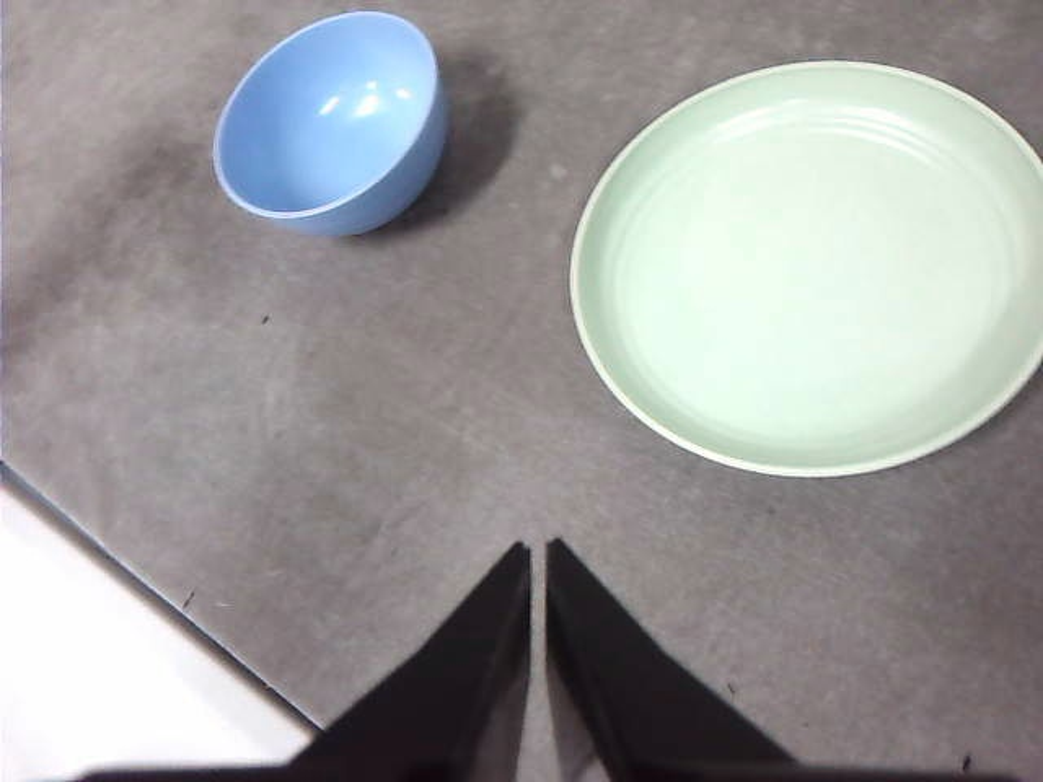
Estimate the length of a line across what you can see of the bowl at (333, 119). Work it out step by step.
Actual size ~ 13.1 cm
Opposite edges: (217, 123), (448, 123)
Apparent size = 448 - 217 = 231 px
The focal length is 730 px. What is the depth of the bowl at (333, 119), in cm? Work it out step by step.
Distance = focal length * actual size / apparent size = 730 * 13.1 / 231 = 41.4 cm
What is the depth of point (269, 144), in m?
0.429
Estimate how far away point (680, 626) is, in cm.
29.9
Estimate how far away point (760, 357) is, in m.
0.325
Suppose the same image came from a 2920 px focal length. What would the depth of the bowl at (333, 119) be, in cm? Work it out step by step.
Distance = focal length * actual size / apparent size = 2920 * 13.1 / 231 = 165.6 cm
